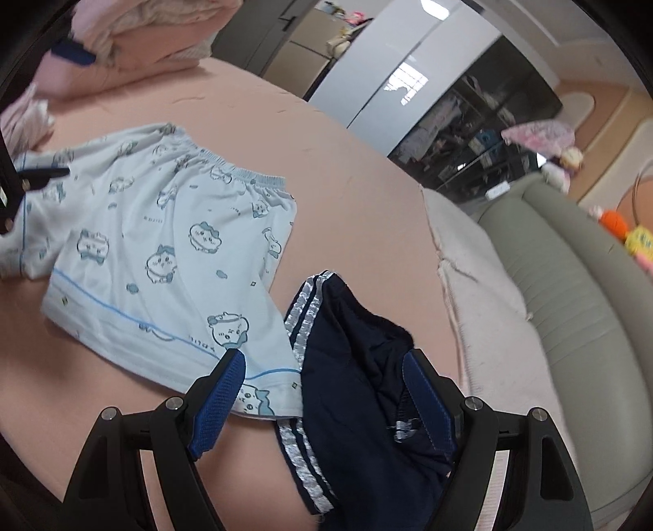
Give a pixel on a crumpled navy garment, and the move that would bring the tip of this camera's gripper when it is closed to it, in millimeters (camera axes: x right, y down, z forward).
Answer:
[359,368], offset (33, 65, 137)

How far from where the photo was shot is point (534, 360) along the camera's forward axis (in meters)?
0.425

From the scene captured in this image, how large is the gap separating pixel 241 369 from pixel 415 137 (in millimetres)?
1831

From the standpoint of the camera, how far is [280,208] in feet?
1.139

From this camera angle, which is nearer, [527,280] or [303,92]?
[527,280]

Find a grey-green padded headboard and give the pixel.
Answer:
(571, 278)

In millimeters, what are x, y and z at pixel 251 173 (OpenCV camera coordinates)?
(-122, -163, 361)

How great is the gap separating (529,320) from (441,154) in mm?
1364

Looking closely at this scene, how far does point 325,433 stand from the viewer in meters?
0.191

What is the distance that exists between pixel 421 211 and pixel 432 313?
46.9cm

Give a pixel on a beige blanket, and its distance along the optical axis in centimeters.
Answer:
(482,286), 55.0 centimeters

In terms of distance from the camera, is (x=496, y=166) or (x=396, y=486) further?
(x=496, y=166)

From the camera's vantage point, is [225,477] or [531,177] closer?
[225,477]

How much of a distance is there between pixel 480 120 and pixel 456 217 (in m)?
1.082

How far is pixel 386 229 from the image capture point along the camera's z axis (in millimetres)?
542

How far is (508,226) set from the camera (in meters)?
0.874

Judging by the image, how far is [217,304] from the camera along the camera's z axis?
0.220 metres

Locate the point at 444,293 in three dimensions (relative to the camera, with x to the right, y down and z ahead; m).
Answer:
(0.253, 0.036, 0.509)

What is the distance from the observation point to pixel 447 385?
0.262 feet

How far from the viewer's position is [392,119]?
1445 mm
